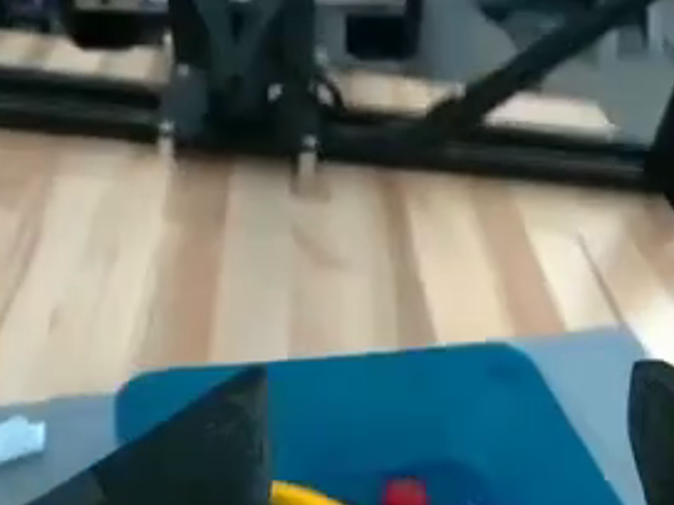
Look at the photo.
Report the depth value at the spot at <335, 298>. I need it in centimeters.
approx. 50.5 centimetres
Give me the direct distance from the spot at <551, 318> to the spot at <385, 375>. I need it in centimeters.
approx. 19.1 centimetres
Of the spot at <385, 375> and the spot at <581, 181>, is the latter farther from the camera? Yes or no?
yes
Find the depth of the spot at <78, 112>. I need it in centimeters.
approx. 63.1 centimetres
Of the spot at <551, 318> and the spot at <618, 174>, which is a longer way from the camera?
the spot at <618, 174>
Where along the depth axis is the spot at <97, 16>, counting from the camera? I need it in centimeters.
approx. 42.7 centimetres
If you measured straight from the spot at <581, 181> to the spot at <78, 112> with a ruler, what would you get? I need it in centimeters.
approx. 41.4 centimetres
